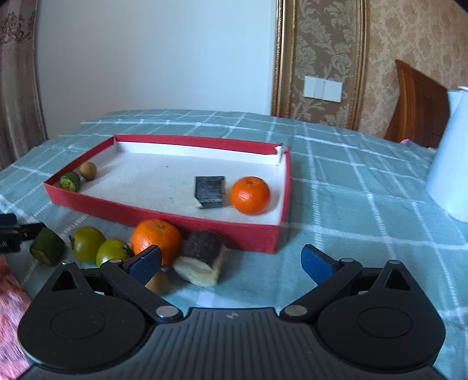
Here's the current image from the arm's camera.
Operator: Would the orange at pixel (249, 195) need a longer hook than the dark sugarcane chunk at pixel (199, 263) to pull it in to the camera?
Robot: Yes
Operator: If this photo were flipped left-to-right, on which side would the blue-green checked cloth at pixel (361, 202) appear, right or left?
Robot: Left
